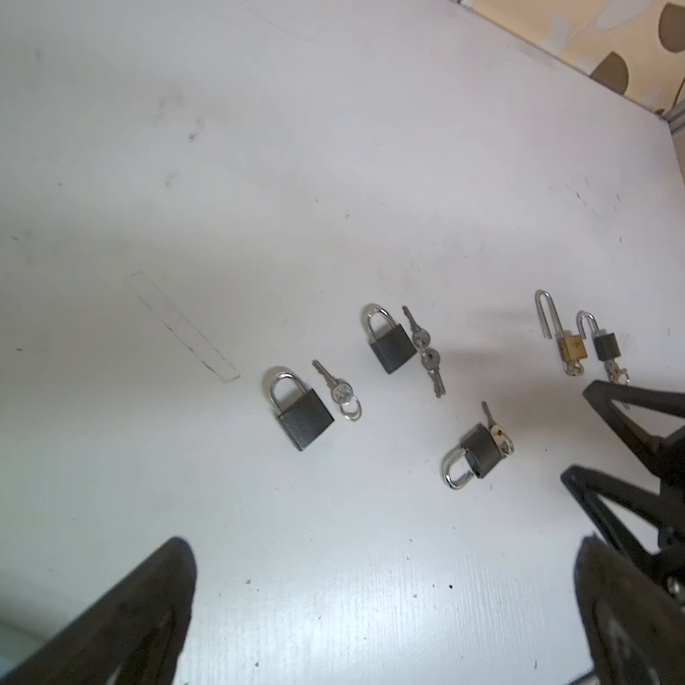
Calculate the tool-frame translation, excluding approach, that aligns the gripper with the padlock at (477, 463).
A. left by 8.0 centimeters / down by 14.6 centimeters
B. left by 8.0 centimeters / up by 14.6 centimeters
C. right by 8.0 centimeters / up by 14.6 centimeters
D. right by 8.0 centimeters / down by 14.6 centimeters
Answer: D
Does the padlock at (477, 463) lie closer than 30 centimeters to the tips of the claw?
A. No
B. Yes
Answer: B
